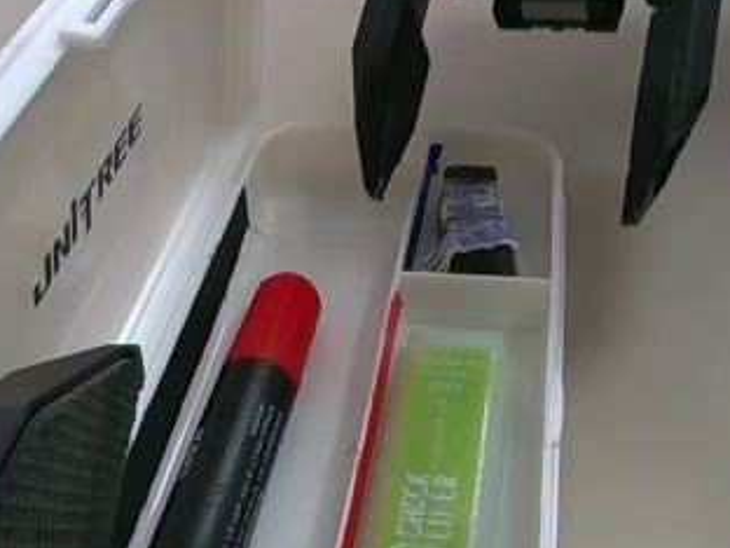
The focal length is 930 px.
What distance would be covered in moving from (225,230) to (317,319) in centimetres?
3.2

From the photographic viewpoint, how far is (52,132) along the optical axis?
145mm

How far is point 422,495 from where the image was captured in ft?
0.537

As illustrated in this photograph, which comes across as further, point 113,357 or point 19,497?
point 113,357

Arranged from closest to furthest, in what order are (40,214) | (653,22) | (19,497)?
1. (19,497)
2. (40,214)
3. (653,22)

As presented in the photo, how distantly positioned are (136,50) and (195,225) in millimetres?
57

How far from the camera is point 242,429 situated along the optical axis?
0.180m

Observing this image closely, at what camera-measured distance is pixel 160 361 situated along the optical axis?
0.196 meters

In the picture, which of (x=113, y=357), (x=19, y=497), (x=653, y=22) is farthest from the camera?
(x=653, y=22)

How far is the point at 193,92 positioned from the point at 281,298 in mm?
50

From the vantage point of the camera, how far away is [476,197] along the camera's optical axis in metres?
0.228

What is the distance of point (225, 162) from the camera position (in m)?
0.234

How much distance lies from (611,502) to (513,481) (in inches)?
0.78

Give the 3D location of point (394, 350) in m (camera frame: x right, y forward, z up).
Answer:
(0.006, 0.202, -0.017)

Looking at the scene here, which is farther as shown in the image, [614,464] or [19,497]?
[614,464]

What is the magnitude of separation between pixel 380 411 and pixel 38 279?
71mm

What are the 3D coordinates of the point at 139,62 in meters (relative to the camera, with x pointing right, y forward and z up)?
(-0.041, 0.173, 0.039)

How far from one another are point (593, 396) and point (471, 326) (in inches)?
1.20

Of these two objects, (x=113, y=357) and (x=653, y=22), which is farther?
(x=653, y=22)

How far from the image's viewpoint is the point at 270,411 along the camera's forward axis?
186 mm

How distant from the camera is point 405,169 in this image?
25.3 centimetres

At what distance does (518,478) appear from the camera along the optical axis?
17.8 cm

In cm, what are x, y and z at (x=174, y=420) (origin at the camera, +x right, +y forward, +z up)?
(-4.0, 19.4, -3.1)
